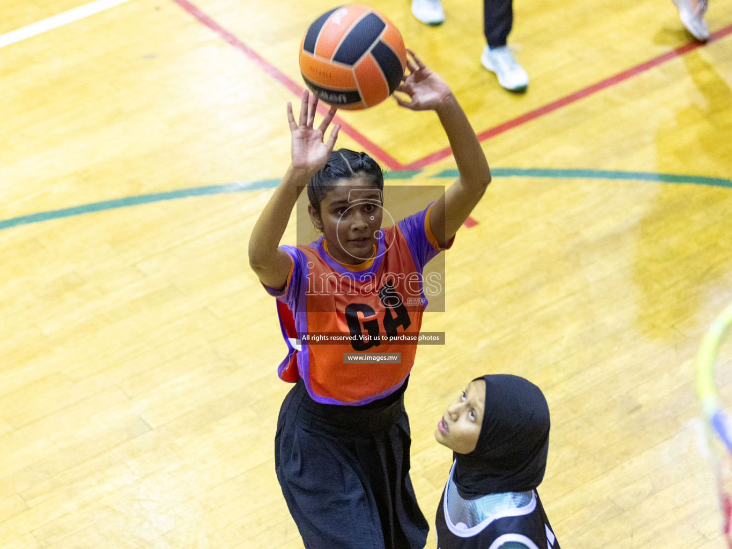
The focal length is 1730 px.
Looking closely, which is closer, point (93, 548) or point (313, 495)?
point (313, 495)

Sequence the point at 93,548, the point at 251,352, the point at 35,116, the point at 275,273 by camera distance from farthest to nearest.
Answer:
the point at 35,116 > the point at 251,352 > the point at 93,548 > the point at 275,273

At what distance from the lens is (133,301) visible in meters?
8.17

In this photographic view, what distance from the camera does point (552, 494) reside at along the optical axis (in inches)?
261

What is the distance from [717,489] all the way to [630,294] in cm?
175

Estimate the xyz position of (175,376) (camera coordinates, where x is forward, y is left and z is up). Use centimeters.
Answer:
(751, 83, -44)

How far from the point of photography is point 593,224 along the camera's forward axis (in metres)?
8.92

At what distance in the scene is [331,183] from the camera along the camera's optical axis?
4.55m

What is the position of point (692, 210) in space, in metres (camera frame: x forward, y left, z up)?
(9.05, -1.71, 0.34)

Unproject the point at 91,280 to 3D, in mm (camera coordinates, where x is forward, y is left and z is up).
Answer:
(8347, 1324, -27)

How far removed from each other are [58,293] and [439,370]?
1920 millimetres

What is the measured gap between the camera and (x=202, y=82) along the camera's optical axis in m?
10.8

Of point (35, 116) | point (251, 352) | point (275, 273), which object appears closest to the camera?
point (275, 273)

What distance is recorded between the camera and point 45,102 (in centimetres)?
1052

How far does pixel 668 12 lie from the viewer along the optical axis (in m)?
12.1

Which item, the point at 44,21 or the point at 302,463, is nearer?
the point at 302,463

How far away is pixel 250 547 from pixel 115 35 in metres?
6.10

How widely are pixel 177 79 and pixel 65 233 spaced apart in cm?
231

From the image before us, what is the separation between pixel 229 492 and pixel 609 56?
220 inches

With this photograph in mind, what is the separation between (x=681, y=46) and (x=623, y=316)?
3913 mm

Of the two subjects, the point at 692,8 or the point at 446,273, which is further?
the point at 692,8

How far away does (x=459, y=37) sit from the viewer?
38.4ft

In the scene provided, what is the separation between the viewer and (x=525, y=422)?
4.41 m
